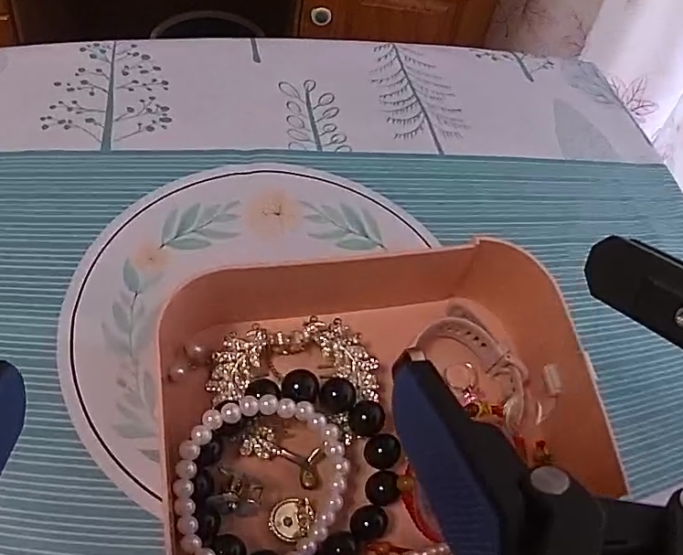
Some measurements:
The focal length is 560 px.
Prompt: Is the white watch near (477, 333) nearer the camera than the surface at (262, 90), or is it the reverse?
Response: the white watch near (477, 333)

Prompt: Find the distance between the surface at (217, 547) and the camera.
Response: roughly 0.207 metres

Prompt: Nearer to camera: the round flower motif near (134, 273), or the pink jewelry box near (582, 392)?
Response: the pink jewelry box

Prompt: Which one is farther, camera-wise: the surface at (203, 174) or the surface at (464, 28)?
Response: the surface at (464, 28)

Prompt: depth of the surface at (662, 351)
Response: roughly 0.326 metres

